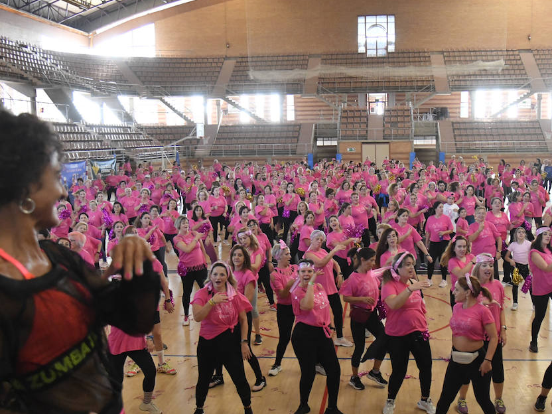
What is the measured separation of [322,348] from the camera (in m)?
5.44

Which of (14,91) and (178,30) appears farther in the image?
(178,30)

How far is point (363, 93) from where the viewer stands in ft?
116

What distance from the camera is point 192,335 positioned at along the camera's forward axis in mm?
8309

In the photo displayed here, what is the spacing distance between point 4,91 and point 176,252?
19587mm

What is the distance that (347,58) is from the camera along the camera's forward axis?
122 ft

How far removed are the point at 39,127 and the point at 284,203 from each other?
1150 cm

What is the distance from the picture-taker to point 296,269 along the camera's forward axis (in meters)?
7.13

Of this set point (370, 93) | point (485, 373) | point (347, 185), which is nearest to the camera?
point (485, 373)

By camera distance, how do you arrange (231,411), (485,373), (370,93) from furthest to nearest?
1. (370,93)
2. (231,411)
3. (485,373)

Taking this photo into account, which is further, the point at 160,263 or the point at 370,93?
the point at 370,93

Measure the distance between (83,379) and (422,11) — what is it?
128ft

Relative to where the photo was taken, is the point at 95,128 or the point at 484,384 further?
the point at 95,128

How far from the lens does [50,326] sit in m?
1.45

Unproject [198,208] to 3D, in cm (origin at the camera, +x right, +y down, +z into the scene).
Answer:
(-133, 4, 964)

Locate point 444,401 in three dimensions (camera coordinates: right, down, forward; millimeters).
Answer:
(1532, 1767, 4858)

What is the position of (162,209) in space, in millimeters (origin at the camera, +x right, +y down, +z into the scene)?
(-2415, 74, 12117)

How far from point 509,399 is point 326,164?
61.8 feet

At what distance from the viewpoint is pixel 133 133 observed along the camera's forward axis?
3318 centimetres

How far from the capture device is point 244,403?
532cm

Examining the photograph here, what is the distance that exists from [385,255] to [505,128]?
28308mm

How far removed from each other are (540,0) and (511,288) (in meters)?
32.4

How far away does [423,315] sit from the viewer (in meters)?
5.44
